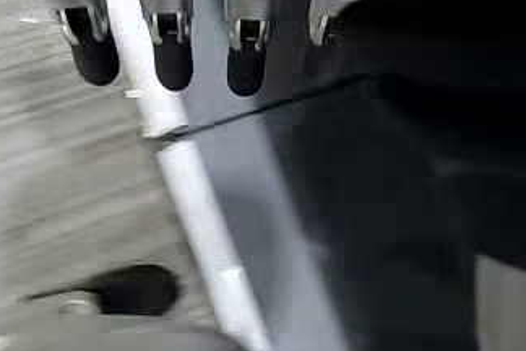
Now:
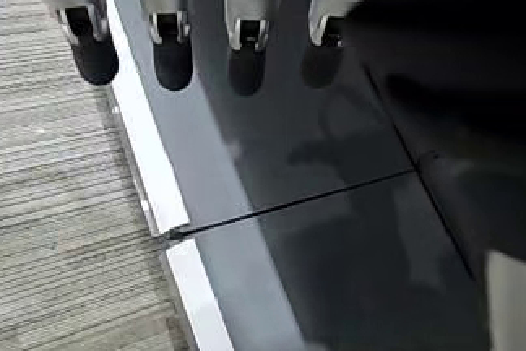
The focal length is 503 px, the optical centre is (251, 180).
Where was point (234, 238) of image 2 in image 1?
[232, 139]
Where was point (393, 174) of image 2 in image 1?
hidden
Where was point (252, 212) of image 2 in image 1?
[251, 110]
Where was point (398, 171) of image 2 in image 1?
hidden
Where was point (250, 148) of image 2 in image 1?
hidden
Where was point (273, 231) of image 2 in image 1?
[273, 131]
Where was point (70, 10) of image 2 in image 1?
on the gripper
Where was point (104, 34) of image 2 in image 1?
on the gripper
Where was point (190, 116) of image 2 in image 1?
hidden
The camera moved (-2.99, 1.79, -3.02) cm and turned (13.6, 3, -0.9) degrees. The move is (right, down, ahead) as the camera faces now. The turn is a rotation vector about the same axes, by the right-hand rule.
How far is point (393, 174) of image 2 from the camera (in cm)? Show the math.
Match in image 1: hidden, so can't triangulate
Depth by eye: about 65.2 cm
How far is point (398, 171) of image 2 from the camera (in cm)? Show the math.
Match in image 1: hidden, so can't triangulate
Depth by eye: about 65.7 cm
